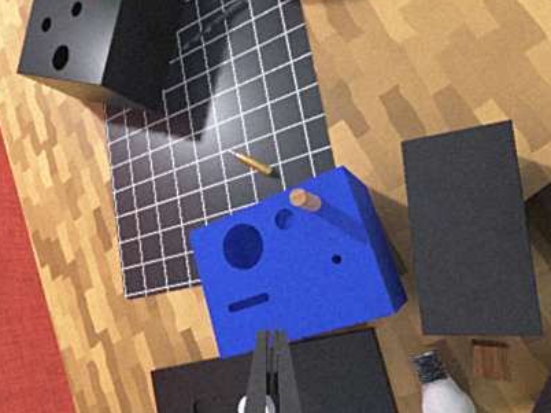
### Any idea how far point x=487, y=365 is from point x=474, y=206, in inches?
Approximately 4 inches

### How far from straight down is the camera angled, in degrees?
Approximately 26°

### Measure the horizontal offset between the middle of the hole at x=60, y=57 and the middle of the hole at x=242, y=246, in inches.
Approximately 10 inches

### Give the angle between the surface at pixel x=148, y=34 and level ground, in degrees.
Approximately 90°

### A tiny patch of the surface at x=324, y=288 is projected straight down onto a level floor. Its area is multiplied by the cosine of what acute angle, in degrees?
Approximately 0°

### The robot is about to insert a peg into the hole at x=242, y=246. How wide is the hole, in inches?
Approximately 1 inch

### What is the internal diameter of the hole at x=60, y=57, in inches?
Approximately 1 inch

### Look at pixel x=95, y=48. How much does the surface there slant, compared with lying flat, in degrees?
Approximately 0°

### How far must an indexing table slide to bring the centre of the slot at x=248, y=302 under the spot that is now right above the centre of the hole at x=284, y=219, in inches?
Approximately 2 inches

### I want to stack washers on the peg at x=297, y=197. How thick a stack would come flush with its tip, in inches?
Approximately 1 inch

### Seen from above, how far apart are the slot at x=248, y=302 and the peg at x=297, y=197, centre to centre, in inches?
Approximately 3 inches

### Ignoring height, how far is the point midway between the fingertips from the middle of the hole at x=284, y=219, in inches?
Approximately 2 inches

